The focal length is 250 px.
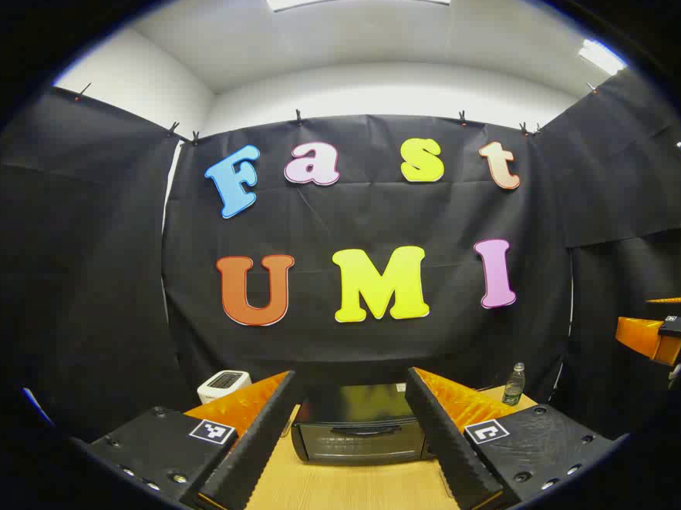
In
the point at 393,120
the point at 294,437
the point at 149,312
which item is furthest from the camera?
the point at 393,120

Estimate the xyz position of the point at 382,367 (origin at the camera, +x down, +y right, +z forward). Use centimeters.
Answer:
(42.0, 13.4, 72.6)

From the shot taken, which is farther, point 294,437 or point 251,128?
point 251,128

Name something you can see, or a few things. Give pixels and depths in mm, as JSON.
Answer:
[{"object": "oven", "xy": [359, 431], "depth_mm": 329}]

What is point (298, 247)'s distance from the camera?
83.2 centimetres

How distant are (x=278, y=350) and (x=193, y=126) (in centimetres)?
132.1

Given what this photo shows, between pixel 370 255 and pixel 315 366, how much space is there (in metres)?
0.47

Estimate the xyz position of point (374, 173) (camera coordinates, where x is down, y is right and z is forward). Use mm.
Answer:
(-348, 123, 872)

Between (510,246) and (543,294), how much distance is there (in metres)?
0.26

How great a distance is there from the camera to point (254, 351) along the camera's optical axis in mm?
761

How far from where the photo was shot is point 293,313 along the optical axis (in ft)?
2.57

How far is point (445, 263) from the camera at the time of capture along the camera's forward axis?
0.80m

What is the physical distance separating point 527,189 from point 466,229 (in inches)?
14.35

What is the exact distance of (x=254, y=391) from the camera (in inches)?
4.22

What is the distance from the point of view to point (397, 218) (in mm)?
835

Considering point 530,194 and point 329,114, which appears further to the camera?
point 329,114

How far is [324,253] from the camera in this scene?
826 mm

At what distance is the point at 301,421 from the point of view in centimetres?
36.4
